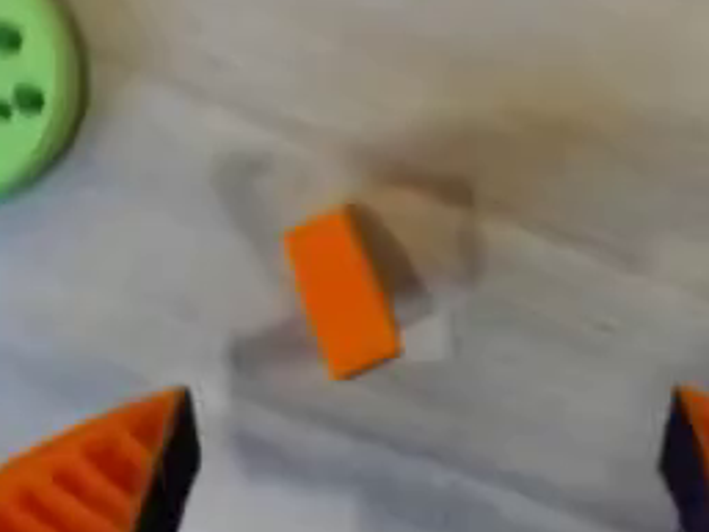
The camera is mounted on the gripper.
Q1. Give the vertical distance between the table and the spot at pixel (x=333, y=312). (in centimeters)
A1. 7.5 cm

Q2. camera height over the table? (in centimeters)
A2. 34.4 cm

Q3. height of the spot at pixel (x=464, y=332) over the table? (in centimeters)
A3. 0.0 cm

